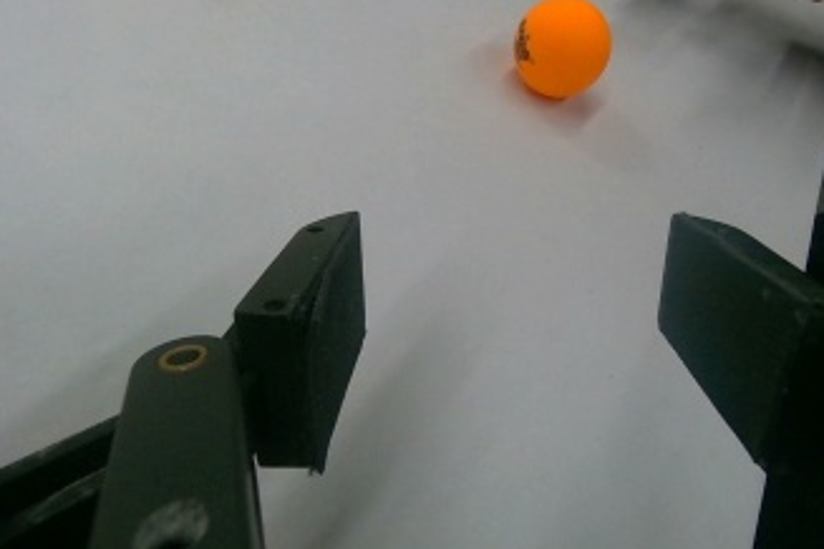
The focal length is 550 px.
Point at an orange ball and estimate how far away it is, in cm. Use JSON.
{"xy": [563, 28], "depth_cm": 21.1}
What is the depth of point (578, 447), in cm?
14.6
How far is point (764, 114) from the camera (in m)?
0.281
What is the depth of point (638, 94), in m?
0.260
